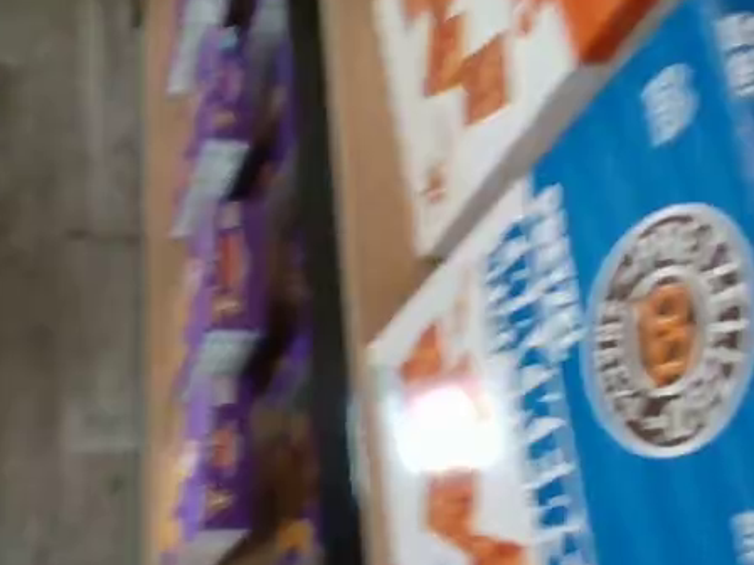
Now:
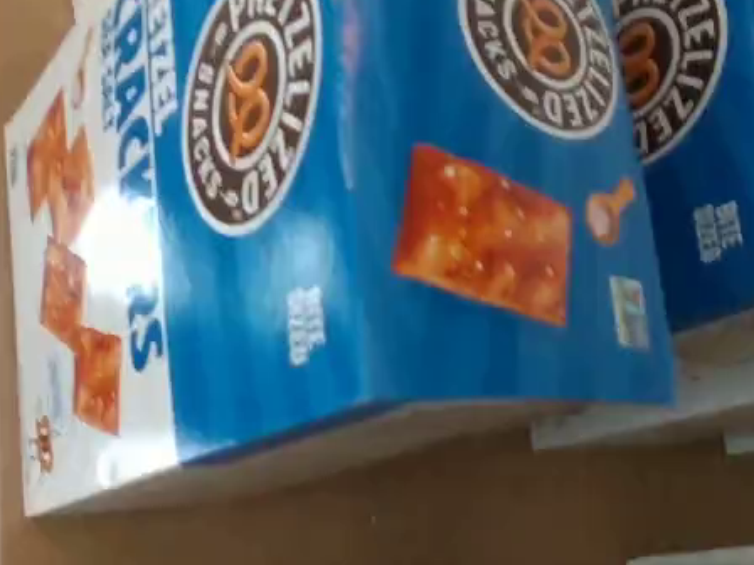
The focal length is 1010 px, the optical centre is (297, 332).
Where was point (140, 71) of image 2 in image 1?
[534, 304]
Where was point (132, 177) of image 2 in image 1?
[529, 399]
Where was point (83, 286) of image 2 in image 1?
[475, 496]
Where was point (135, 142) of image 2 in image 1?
[533, 367]
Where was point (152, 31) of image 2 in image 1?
[545, 269]
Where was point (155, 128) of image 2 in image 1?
[557, 355]
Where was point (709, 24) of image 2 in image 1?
out of view
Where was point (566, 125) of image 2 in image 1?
out of view
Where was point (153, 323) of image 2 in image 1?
[569, 535]
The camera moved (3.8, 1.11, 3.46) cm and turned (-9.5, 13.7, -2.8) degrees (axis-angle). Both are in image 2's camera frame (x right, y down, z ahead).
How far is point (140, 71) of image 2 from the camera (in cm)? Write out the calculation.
Same point in image 1: (534, 304)
Lens distortion: small
Corrected for the turn = (534, 304) rotated by (9.5, -13.7, 2.8) degrees = (295, 142)
Disparity in x = 295 - 140 = 155 px
Pixels from centre = 295 - 297 = -2 px
Depth = (focal length × move right - pixels from centre × move ahead) / disparity = (1010 × 3.8 - (-2) × 3.46) / 155 = (3838 - (-6.92)) / 155 = 3844.92 / 155 = 24.8 cm
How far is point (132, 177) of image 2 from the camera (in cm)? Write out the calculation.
Same point in image 1: (529, 399)
Lens distortion: small
Corrected for the turn = (529, 399) rotated by (9.5, -13.7, 2.8) degrees = (284, 236)
Disparity in x = 284 - 132 = 152 px
Pixels from centre = 284 - 297 = -13 px
Depth = (focal length × move right - pixels from centre × move ahead) / disparity = (1010 × 3.8 - (-13) × 3.46) / 152 = (3838 - (-44.98)) / 152 = 3882.98 / 152 = 25.5 cm
